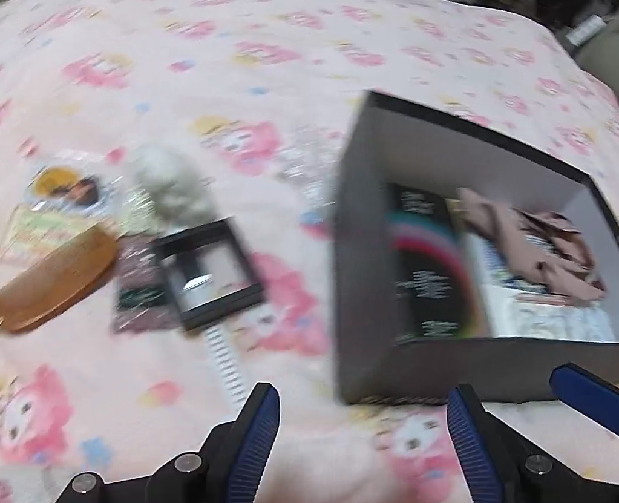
Along the viewing direction, how far away is the pink bedspread at (x=241, y=54) in m? No need to be exact. Return JSON.
=> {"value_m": 0.47}
Depth of pixel (x=318, y=256) from the viewer in m? No need to be exact. Return JSON.
=> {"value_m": 0.31}
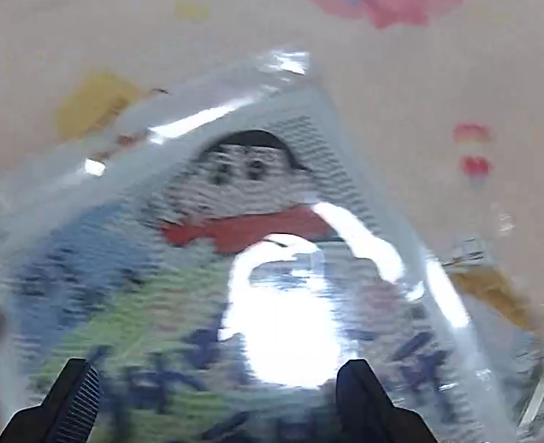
Along the viewing direction, how far away is pixel (x=191, y=306) in m? No need to be exact. Return JSON.
=> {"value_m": 0.16}
Depth of pixel (x=295, y=347) from the viewer in m? No need to be exact. Return JSON.
=> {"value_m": 0.16}
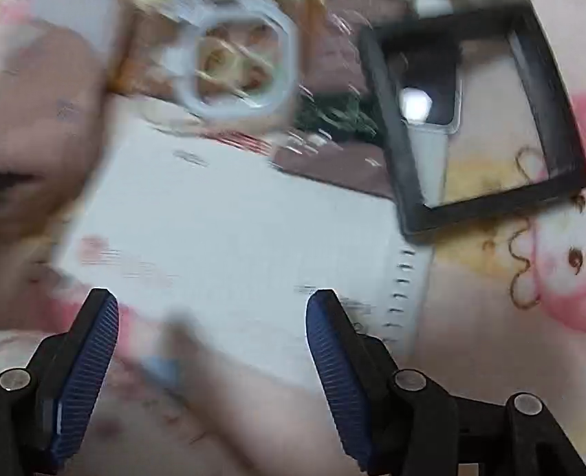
Along the viewing direction, how far away is the white card at (x=243, y=239) in m? No need to be exact. Return JSON.
=> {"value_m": 0.15}
Depth of the white watch strap at (x=406, y=302) from the viewer in m? No need to be exact. Return JSON.
=> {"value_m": 0.13}
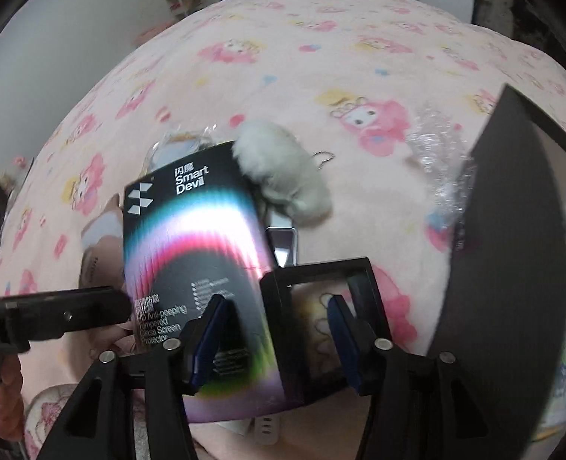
Along the viewing direction, how far away is the fluffy grey plush charm at (x=283, y=170) in m? No need to be exact. Return JSON.
=> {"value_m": 0.14}
Depth of pixel (x=297, y=178) from the viewer in m? No need to be exact. Return JSON.
=> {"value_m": 0.14}
